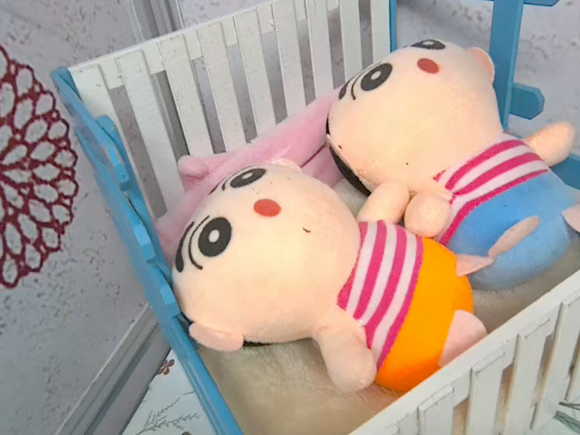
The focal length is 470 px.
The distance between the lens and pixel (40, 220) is 369 mm.
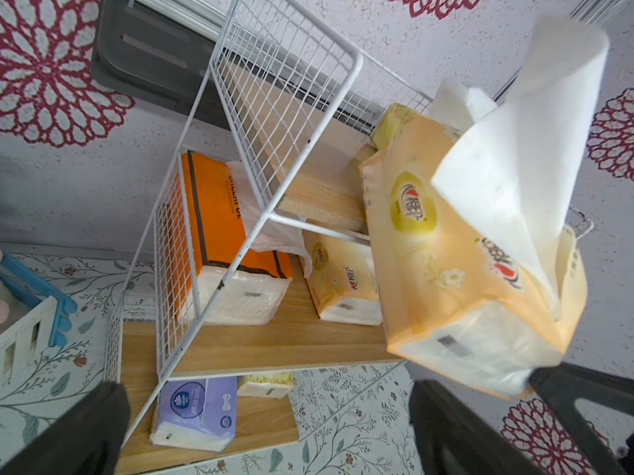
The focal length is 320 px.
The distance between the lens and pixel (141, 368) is 443 mm.
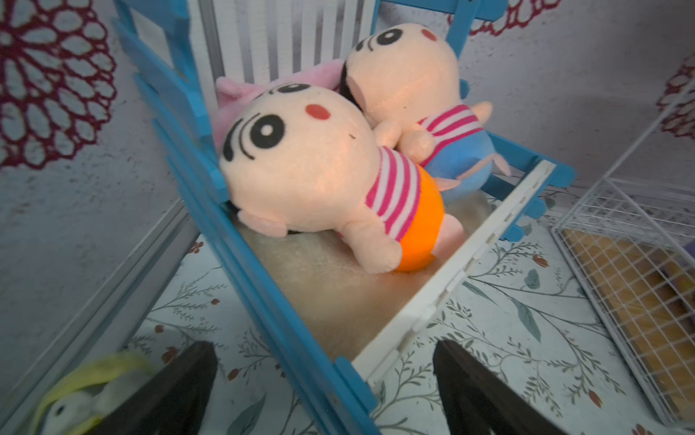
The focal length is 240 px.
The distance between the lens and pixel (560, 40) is 328 mm.
